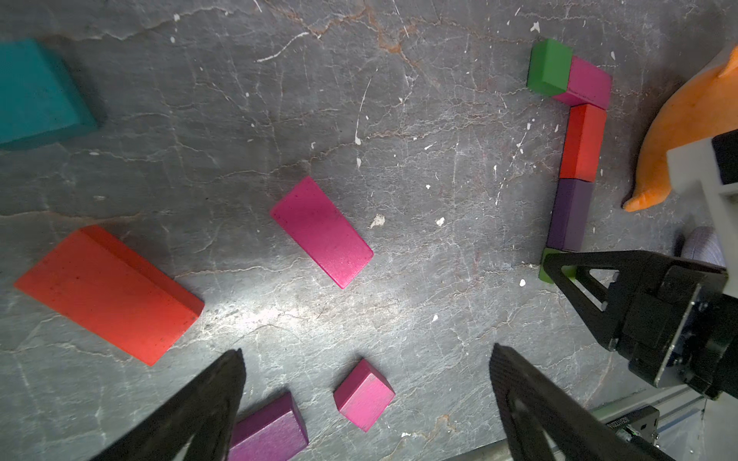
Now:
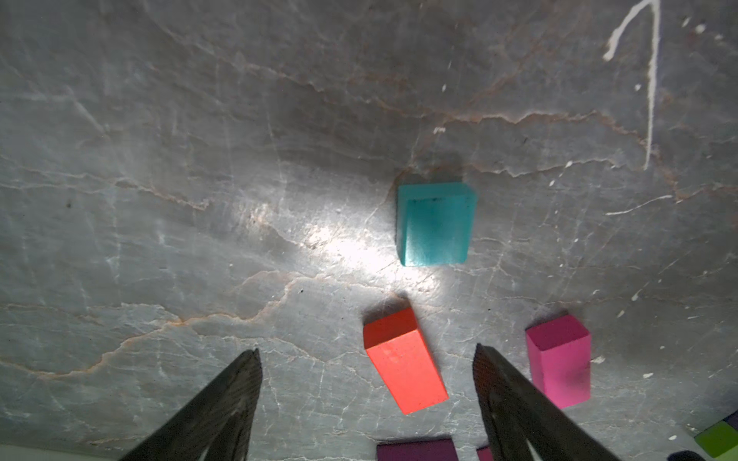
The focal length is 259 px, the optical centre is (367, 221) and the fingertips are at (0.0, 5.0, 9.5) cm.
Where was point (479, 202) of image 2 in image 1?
[97, 73]
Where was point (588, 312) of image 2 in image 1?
[323, 170]
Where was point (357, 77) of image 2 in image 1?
out of view
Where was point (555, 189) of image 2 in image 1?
[182, 45]
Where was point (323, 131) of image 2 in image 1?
out of view
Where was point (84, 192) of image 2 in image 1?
out of view
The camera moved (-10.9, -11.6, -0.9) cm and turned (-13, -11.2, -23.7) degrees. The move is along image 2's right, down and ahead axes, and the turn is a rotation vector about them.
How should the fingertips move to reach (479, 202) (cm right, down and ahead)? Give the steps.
Same point in image 1: (97, 73)
Lens distortion: small
Without the rotation = (97, 73) rotated by (13, 11.2, 23.7) degrees = (235, -83)
Parallax in y = -83 − 202 = -285 px
Pixels from centre = -83 − 221 = -304 px
Depth = (focal length × move down − pixels from centre × move ahead) / parallax = (259 × (-11.6) − (-304) × (-0.9)) / (-285) = (-3004.4 − 273.6) / (-285) = -3278 / (-285) = 11.5 cm
Right of the camera = (x − centre x) × depth / focal length = (479 − 367) × 11.5 / 259 = 5.0 cm
Down from the camera = (y − centre y) × depth / focal length = (202 − 221) × 11.5 / 259 = -0.8 cm
Offset = (right, down, depth) − fingertips = (5.0, -0.8, 11.5) − (0.0, 5.0, 9.5) = (5.0, -5.8, 2.0) cm
Would the fingertips close on that exact spot? no
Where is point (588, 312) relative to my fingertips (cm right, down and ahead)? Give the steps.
Same point in image 1: (323, 170)
Lens distortion: small
Without the rotation = (323, 170) rotated by (13, 11.2, 23.7) degrees = (410, 103)
Parallax in y = 103 − 312 = -209 px
Pixels from centre = 103 − 221 = -118 px
Depth = (focal length × move down − pixels from centre × move ahead) / parallax = (259 × (-11.6) − (-118) × (-0.9)) / (-209) = (-3004.4 − 106.2) / (-209) = -3110.6 / (-209) = 14.9 cm
Right of the camera ≈ 12.7 cm
Down from the camera ≈ 5.0 cm
Offset = (right, down, depth) − fingertips = (12.7, 5.0, 14.9) − (0.0, 5.0, 9.5) = (12.7, 0.0, 5.4) cm
Would the fingertips close on that exact spot? no
